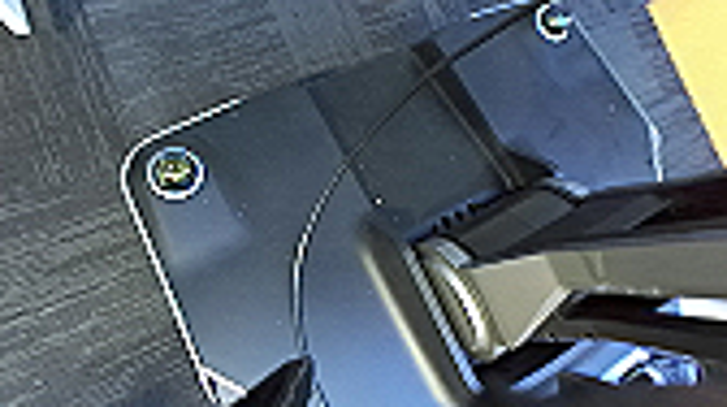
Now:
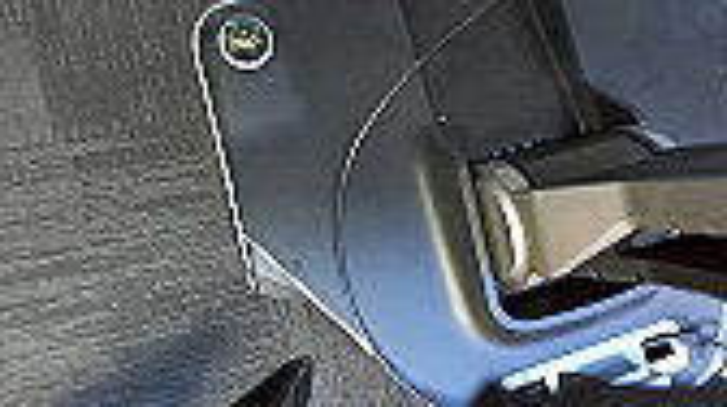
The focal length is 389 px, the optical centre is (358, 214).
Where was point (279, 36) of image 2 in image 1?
[207, 161]
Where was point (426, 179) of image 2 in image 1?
[375, 266]
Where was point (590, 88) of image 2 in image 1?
[506, 148]
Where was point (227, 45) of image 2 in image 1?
[157, 180]
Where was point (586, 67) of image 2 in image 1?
[497, 130]
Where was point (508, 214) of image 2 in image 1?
[458, 289]
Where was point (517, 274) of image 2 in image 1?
[483, 344]
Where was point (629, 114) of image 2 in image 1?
[544, 167]
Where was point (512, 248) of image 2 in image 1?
[471, 322]
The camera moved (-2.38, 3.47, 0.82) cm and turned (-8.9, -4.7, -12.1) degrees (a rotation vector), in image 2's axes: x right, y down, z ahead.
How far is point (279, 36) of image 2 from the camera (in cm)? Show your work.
Same point in image 1: (207, 161)
Lens distortion: small
Corrected for the turn = (207, 161) rotated by (8.9, 4.7, 12.1) degrees = (258, 72)
Shift in y = 72 - 36 = 36 px
Pixels from centre = 72 - 214 = -142 px
Depth = (focal length * move down - pixels from centre * move ahead) / shift = (389 * 3.47 - (-142) * 0.82) / 36 = (1349.83 - (-116.44)) / 36 = 1466.27 / 36 = 40.7 cm
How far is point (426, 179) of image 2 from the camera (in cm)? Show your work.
Same point in image 1: (375, 266)
Lens distortion: small
Corrected for the turn = (375, 266) rotated by (8.9, 4.7, 12.1) degrees = (402, 212)
Shift in y = 212 - 179 = 33 px
Pixels from centre = 212 - 214 = -2 px
Depth = (focal length * move down - pixels from centre * move ahead) / shift = (389 * 3.47 - (-2) * 0.82) / 33 = (1349.83 - (-1.64)) / 33 = 1351.47 / 33 = 41.0 cm
